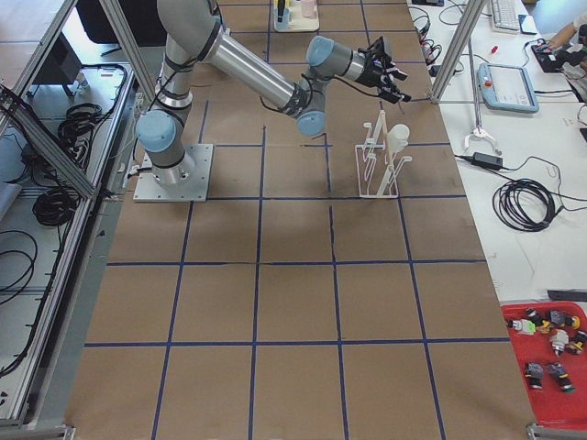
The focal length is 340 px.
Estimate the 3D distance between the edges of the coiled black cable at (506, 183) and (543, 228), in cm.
20.3
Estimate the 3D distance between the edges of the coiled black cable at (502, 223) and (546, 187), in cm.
23.5
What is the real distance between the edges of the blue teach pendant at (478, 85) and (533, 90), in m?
0.24
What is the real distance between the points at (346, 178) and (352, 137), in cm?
19.5
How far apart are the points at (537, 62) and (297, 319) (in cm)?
169.5
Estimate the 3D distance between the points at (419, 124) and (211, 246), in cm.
93.0
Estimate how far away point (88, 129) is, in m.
2.20
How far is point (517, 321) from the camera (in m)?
1.01
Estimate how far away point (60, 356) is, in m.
1.69
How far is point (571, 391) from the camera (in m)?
0.93
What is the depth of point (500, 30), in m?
1.76
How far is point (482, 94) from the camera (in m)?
1.50
